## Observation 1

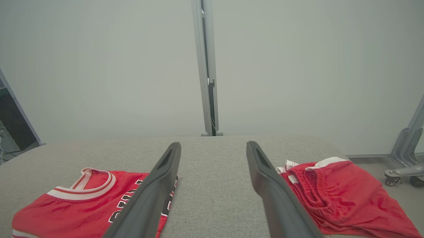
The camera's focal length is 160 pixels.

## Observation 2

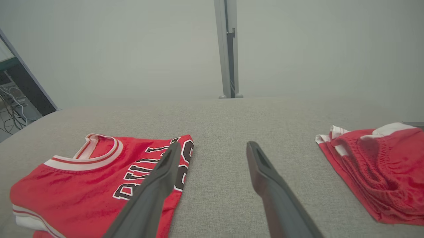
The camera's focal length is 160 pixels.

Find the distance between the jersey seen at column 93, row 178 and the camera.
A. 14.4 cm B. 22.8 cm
B
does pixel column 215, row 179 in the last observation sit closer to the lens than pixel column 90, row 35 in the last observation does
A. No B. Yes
B
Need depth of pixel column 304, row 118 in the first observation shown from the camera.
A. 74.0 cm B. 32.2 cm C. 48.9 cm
A
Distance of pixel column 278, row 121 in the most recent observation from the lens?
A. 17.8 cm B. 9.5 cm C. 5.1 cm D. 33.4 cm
D
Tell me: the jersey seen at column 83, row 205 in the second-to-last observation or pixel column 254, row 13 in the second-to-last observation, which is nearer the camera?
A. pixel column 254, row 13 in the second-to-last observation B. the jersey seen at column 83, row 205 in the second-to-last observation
B
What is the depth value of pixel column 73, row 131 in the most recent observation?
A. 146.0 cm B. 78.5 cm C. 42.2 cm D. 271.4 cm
C
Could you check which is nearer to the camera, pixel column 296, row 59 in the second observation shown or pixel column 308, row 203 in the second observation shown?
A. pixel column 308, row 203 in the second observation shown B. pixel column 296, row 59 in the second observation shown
A
